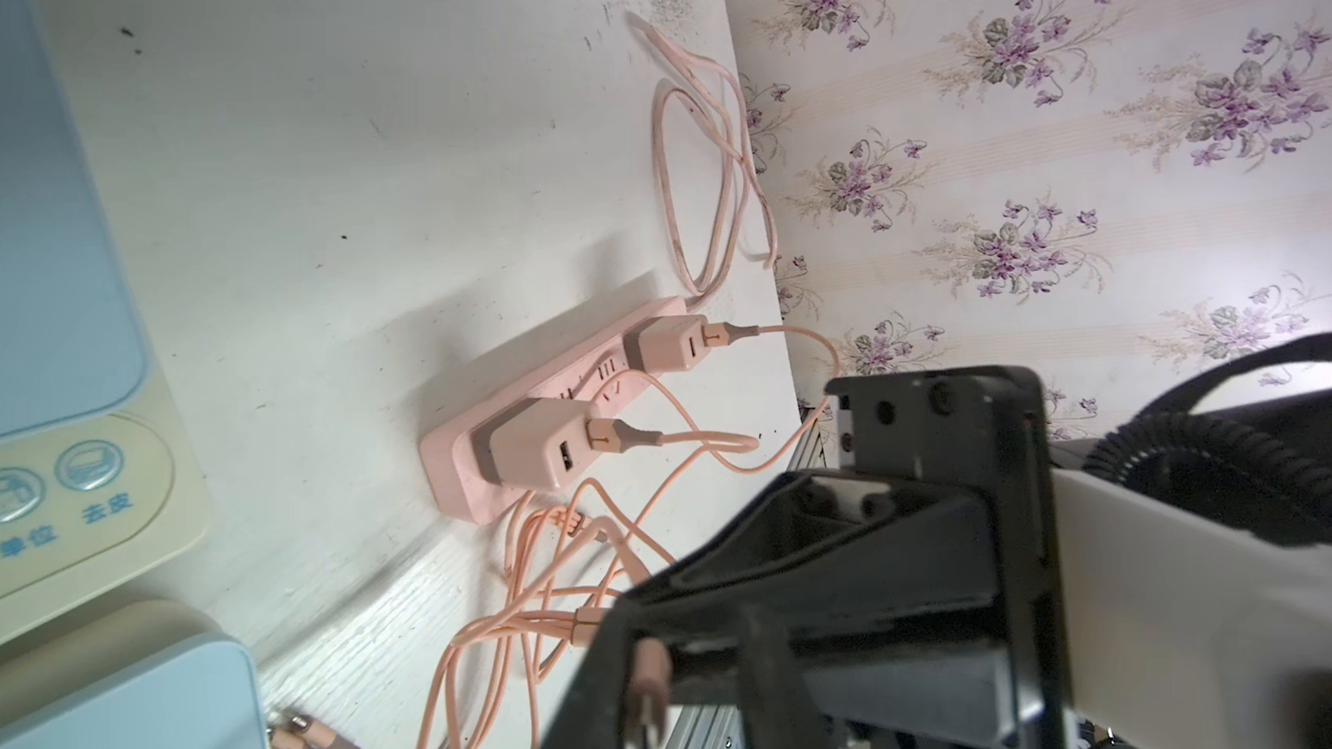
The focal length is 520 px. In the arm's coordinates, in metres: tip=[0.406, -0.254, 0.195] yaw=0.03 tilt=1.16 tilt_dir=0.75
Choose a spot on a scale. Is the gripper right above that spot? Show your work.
Scale: pixel (79, 491)
Where the gripper would land: (660, 628)
Error right in the picture ≈ -0.047 m
Error up in the picture ≈ 0.021 m
Picture right, in the arm's axes = (cos(yaw), sin(yaw)) = (cos(0.03), sin(0.03)) = (1.000, 0.030)
Picture up, in the arm's axes = (-sin(yaw), cos(yaw)) = (-0.030, 1.000)
Move = error right * picture right + error up * picture up = -0.047 * (1.000, 0.030) + 0.021 * (-0.030, 1.000) = (-0.048, 0.020) m
Goal = tip + move = (0.406, -0.254) + (-0.048, 0.020) = (0.358, -0.234) m
Length of the move = sqrt((-0.048)^2 + 0.020^2) = 0.052 m
Lined up (within 0.02 m)? 0.052 >= 0.02, so no
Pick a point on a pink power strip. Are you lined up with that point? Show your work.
Pink power strip: pixel (468, 498)
Where the gripper would land: (660, 628)
Error right in the picture ≈ 0.071 m (as if seen from straight overhead; perspective puts the point's pixel left of the landing spot)
Error up in the picture ≈ 0.010 m
Picture right, in the arm's axes = (cos(yaw), sin(yaw)) = (cos(0.03), sin(0.03)) = (1.000, 0.030)
Picture up, in the arm's axes = (-sin(yaw), cos(yaw)) = (-0.030, 1.000)
Move = error right * picture right + error up * picture up = 0.071 * (1.000, 0.030) + 0.010 * (-0.030, 1.000) = (0.071, 0.012) m
Goal = tip + move = (0.406, -0.254) + (0.071, 0.012) = (0.477, -0.242) m
Length of the move = sqrt(0.071^2 + 0.012^2) = 0.072 m
Lined up (within 0.02 m)? 0.072 >= 0.02, so no
